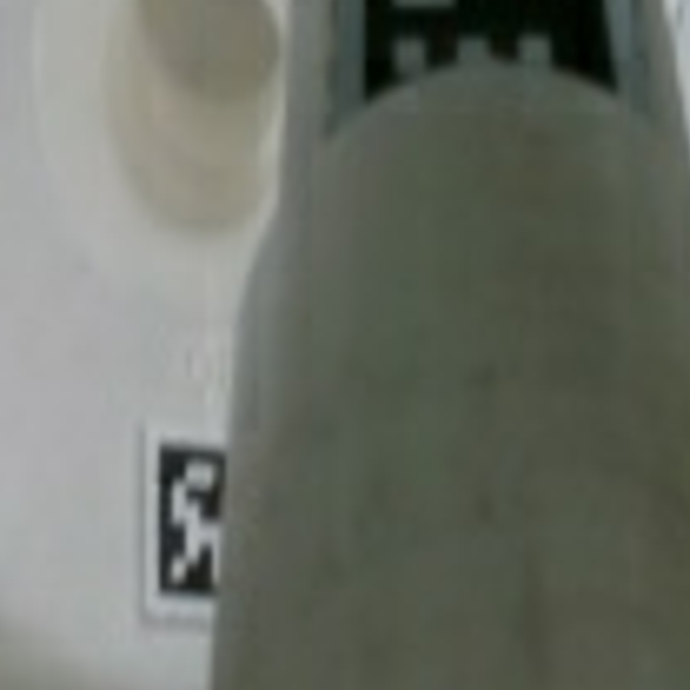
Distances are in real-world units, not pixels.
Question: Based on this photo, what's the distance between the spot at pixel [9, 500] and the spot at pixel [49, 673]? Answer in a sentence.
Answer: The spot at pixel [9, 500] and the spot at pixel [49, 673] are 2.2 cm apart.

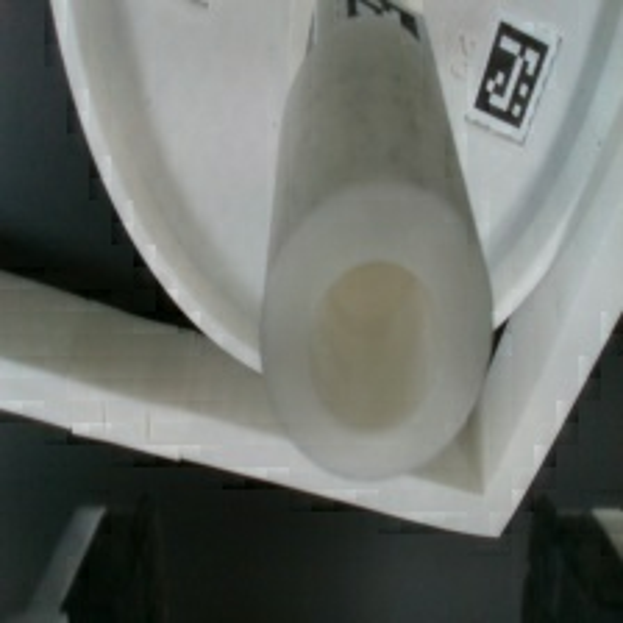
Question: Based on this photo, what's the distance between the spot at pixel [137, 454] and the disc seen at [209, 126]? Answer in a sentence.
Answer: The spot at pixel [137, 454] and the disc seen at [209, 126] are 13.6 cm apart.

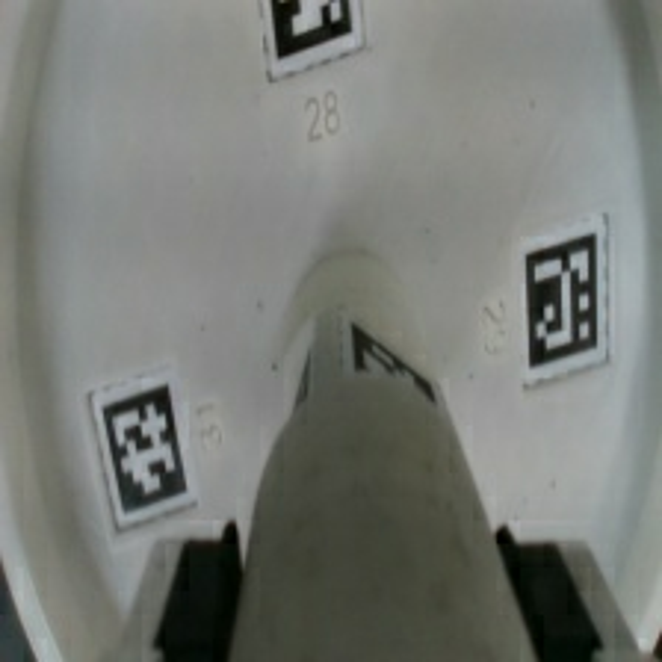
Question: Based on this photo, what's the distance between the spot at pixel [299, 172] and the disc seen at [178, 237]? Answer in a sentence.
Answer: The spot at pixel [299, 172] and the disc seen at [178, 237] are 3.5 cm apart.

